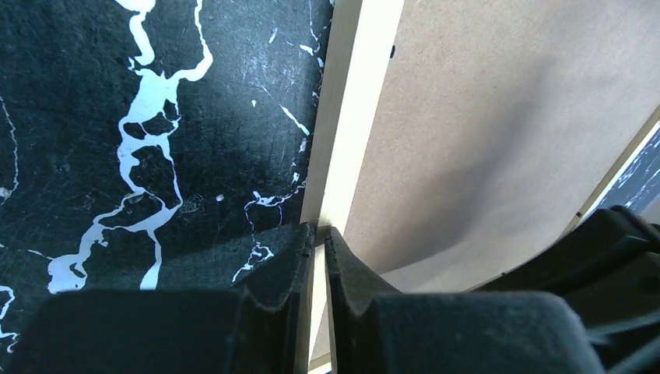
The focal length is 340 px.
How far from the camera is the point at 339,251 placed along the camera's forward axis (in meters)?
0.109

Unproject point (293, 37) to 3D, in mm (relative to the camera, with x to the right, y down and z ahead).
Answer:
(-10, -48, 106)

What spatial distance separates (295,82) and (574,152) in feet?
0.771

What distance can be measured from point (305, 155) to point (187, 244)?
59 millimetres

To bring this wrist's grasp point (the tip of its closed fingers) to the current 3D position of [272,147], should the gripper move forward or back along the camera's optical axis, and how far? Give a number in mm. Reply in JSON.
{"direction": "back", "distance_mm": 23}

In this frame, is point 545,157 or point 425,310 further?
point 545,157

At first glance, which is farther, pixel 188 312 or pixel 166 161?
pixel 166 161

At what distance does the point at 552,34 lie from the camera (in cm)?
15.7

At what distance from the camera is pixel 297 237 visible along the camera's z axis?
12.5 centimetres

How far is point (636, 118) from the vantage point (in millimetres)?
264

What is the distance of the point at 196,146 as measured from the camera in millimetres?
111

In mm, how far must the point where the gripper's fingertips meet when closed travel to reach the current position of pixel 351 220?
24

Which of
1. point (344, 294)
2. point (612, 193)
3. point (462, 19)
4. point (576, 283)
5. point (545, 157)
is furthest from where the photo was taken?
point (612, 193)

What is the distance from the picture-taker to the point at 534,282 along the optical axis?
0.519 ft

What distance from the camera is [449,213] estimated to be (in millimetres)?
209

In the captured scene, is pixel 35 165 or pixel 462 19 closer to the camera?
pixel 35 165

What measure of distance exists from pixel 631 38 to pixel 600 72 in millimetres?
23

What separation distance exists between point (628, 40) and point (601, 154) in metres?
0.113

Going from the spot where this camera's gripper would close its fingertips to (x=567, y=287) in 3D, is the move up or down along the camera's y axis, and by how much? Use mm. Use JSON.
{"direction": "down", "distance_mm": 26}

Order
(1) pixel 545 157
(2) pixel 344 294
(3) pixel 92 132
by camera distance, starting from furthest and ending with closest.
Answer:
(1) pixel 545 157 > (3) pixel 92 132 > (2) pixel 344 294

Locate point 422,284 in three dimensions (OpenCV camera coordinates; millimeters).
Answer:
(75, 71, 255)

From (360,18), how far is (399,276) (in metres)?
0.176

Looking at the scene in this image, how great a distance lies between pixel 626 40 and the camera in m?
0.191

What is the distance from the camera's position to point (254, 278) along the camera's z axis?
8.6 centimetres

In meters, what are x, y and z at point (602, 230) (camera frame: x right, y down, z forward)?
(0.124, 0.018, 0.148)

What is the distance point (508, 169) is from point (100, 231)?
21.9 cm

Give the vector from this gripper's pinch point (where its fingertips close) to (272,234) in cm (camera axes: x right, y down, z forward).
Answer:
(-2.1, 0.3, 0.4)
